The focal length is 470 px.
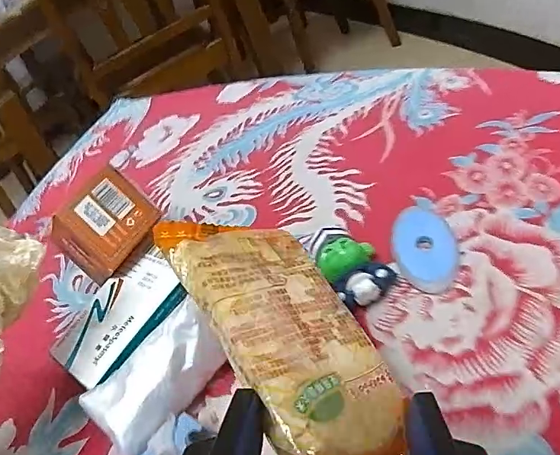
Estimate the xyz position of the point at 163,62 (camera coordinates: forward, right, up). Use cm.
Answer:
(107.8, -28.9, 40.5)

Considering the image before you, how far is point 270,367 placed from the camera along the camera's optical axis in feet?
0.391

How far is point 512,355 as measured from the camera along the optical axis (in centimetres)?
15.7

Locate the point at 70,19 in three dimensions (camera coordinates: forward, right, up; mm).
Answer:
(935, -491, 489)

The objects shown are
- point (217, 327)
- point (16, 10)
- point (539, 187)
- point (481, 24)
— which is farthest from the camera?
point (481, 24)

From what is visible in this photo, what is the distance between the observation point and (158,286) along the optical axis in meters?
0.223

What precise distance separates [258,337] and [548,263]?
0.135 metres

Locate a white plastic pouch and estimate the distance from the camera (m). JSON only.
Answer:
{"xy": [156, 379], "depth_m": 0.177}

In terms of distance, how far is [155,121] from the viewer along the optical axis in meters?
0.428

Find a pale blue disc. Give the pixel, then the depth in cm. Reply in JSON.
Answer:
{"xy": [424, 248], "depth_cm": 20.8}

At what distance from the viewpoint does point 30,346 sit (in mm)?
261

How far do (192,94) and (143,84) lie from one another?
27.08 inches

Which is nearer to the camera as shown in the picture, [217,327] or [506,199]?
[217,327]

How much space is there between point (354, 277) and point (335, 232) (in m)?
0.048

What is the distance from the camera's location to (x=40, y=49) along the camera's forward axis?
1.917 m

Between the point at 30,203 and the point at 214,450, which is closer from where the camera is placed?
the point at 214,450

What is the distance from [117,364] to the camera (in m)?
0.198

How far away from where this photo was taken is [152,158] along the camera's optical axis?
374 mm

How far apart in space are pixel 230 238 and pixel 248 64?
1316 mm

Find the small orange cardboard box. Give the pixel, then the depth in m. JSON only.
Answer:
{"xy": [104, 225], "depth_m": 0.234}
